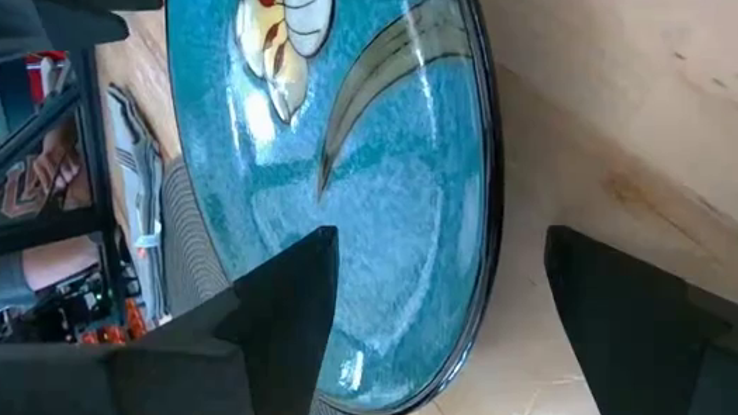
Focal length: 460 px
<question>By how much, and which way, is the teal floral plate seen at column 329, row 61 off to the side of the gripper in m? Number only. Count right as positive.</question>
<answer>-0.035</answer>
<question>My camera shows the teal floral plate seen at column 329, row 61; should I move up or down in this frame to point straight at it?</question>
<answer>up</answer>
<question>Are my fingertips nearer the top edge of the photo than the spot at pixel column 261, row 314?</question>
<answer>yes</answer>
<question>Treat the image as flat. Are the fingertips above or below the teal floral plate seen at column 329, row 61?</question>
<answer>below</answer>
